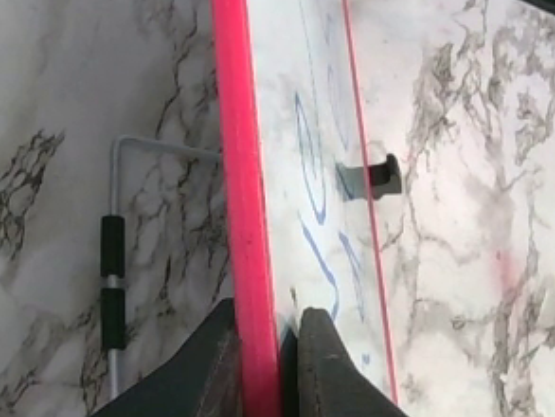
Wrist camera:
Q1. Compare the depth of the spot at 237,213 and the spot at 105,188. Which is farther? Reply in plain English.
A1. Comparing the spot at 105,188 and the spot at 237,213, the more distant object is the spot at 105,188.

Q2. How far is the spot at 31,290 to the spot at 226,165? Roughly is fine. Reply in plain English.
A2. The real-world distance between the spot at 31,290 and the spot at 226,165 is approximately 204 mm.

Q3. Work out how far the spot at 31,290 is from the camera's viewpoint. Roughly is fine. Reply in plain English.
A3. The distance between the lens and the spot at 31,290 is 306 mm.

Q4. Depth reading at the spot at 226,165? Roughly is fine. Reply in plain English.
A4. The range from the camera to the spot at 226,165 is 129 mm.

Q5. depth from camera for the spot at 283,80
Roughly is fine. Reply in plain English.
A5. Along the camera's viewing axis, the spot at 283,80 is 165 mm out.

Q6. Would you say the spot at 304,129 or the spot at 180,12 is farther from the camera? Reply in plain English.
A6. For the spot at 304,129 versus the spot at 180,12, the deeper object is the spot at 180,12.

